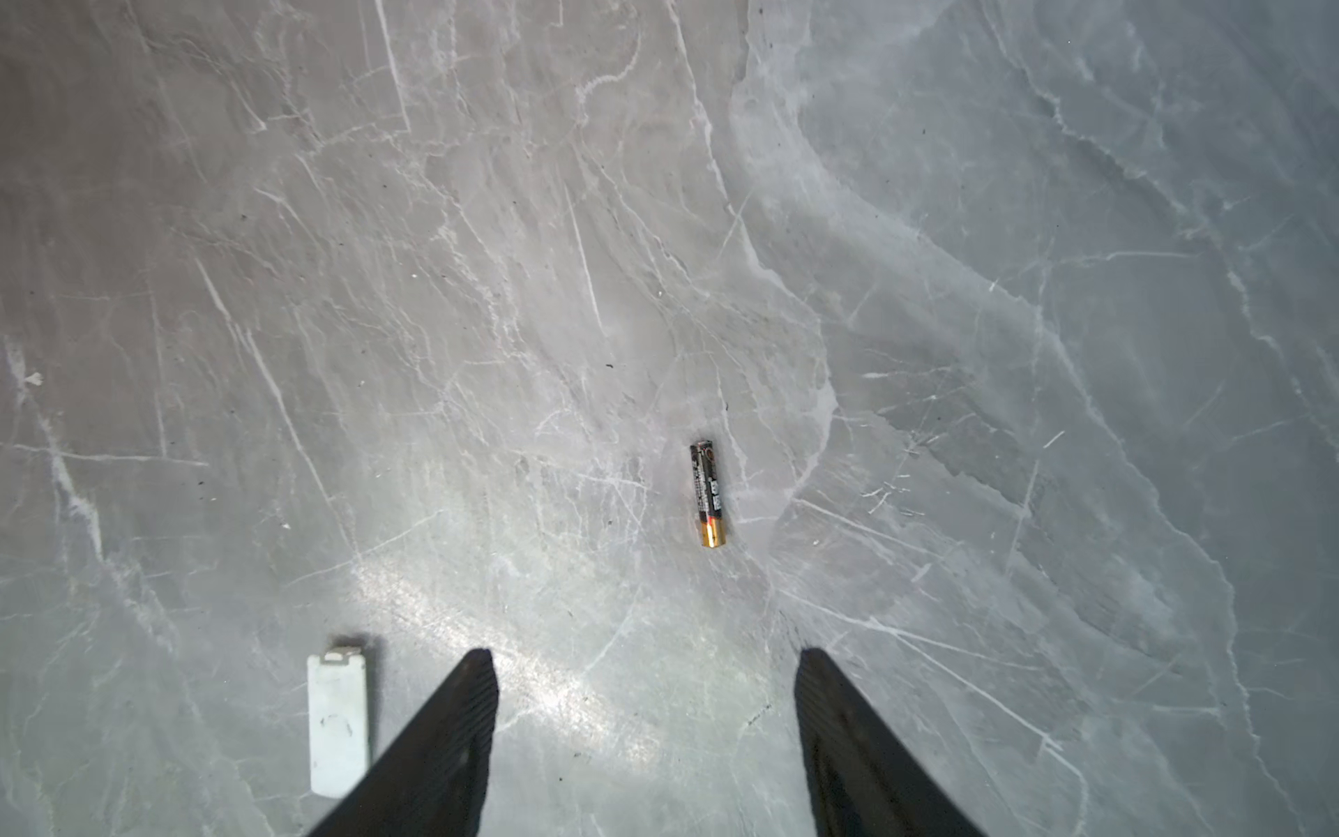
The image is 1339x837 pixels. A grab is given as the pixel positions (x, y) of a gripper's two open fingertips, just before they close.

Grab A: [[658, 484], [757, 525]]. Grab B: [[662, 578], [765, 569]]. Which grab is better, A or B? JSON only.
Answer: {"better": "A", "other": "misses"}

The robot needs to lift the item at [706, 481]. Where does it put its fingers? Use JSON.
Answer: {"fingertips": [[671, 497], [741, 488]]}

